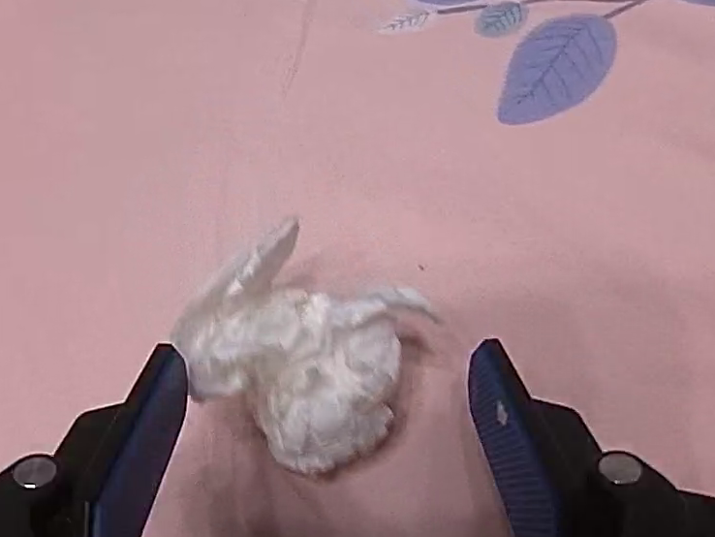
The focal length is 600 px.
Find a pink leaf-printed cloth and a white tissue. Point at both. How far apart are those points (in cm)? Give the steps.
Pink leaf-printed cloth: pixel (626, 87), depth ≈ 17.4 cm
White tissue: pixel (314, 363), depth ≈ 12.6 cm
Difference in the image plane ≈ 12.2 cm
Depth difference = 17.4 - 12.6 = 4.8 cm
Distance = sqrt(difference in the image plane^2 + depth difference^2) = sqrt(12.2^2 + 4.8^2) = 13.1 cm
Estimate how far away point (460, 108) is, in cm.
18.2
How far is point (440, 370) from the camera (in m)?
0.146
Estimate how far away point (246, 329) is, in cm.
12.7
